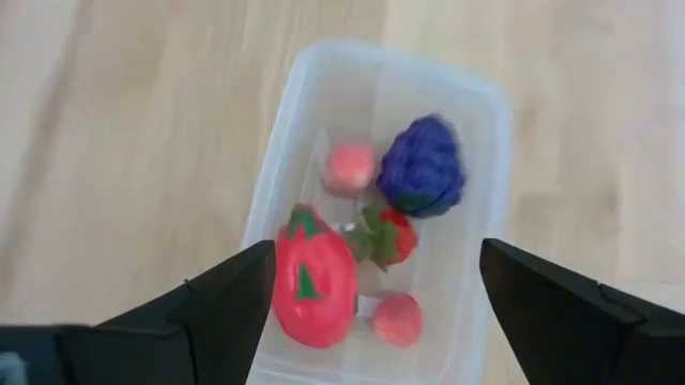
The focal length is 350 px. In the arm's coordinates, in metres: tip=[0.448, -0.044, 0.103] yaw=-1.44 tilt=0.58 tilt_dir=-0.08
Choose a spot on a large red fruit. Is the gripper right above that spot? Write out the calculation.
Large red fruit: at (315, 285)
Where the gripper would land: (348, 258)
Offset right in the image ≈ -0.017 m
Offset up in the image ≈ -0.012 m
Image right, in the arm's axes = (cos(yaw), sin(yaw)) = (cos(-1.44), sin(-1.44)) = (0.130, -0.991)
Image up, in the arm's axes = (-sin(yaw), cos(yaw)) = (0.991, 0.130)
Move = offset right × image right + offset up × image up = -0.017 × (0.130, -0.991) + (-0.012) × (0.991, 0.130) = (-0.014, 0.015) m
Target = tip + move = (0.448, -0.044) + (-0.014, 0.015) = (0.434, -0.029) m
Length of the move = √((-0.014)² + 0.015²) = 0.021 m
Lined up (within 0.02 m)? 0.021 ≥ 0.02, so no
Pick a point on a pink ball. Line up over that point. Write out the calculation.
Pink ball: at (350, 164)
Where the gripper would land: (348, 258)
Offset right in the image ≈ 0.003 m
Offset up in the image ≈ 0.052 m
Image right, in the arm's axes = (cos(yaw), sin(yaw)) = (cos(-1.44), sin(-1.44)) = (0.130, -0.991)
Image up, in the arm's axes = (-sin(yaw), cos(yaw)) = (0.991, 0.130)
Move = offset right × image right + offset up × image up = 0.003 × (0.130, -0.991) + 0.052 × (0.991, 0.130) = (0.052, 0.004) m
Target = tip + move = (0.448, -0.044) + (0.052, 0.004) = (0.500, -0.040) m
Length of the move = √(0.052² + 0.004²) = 0.052 m
Lined up already (within 0.02 m)? 0.052 ≥ 0.02, so no
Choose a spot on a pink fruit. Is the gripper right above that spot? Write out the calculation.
Pink fruit: at (398, 314)
Where the gripper would land: (348, 258)
Offset right in the image ≈ 0.032 m
Offset up in the image ≈ -0.030 m
Image right, in the arm's axes = (cos(yaw), sin(yaw)) = (cos(-1.44), sin(-1.44)) = (0.130, -0.991)
Image up, in the arm's axes = (-sin(yaw), cos(yaw)) = (0.991, 0.130)
Move = offset right × image right + offset up × image up = 0.032 × (0.130, -0.991) + (-0.030) × (0.991, 0.130) = (-0.026, -0.036) m
Target = tip + move = (0.448, -0.044) + (-0.026, -0.036) = (0.422, -0.080) m
Length of the move = √((-0.026)² + (-0.036)²) = 0.044 m
Lined up (within 0.02 m)? 0.044 ≥ 0.02, so no
